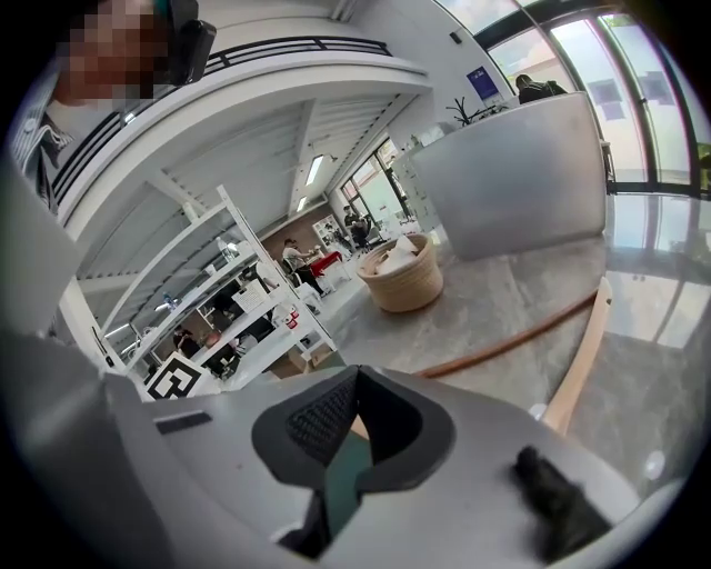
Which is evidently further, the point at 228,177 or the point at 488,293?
the point at 228,177

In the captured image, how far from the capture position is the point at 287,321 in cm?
140.4

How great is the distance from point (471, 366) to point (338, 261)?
4.044 metres

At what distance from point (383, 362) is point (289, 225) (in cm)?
560.1

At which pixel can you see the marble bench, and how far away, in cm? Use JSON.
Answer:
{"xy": [500, 283], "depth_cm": 22.1}

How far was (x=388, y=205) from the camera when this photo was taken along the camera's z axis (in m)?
4.532

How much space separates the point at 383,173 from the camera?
404.2 cm

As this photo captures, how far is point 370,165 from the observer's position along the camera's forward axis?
4.119 meters

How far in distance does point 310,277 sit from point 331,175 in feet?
11.348

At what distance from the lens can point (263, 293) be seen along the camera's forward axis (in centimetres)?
153.0

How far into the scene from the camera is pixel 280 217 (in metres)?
4.851

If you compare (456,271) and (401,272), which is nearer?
(401,272)

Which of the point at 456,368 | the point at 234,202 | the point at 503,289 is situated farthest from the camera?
the point at 234,202

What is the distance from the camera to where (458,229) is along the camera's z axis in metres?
0.297

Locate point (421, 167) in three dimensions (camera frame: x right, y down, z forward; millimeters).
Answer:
(113, -211, 259)

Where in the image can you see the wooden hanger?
[580, 361]

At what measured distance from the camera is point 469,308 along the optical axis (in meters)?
0.221

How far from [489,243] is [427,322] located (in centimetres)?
20.7

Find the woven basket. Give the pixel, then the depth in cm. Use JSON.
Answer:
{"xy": [406, 277], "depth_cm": 24.4}

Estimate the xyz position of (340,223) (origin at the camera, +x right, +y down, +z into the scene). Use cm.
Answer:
(-59.5, -188.4, 514.3)
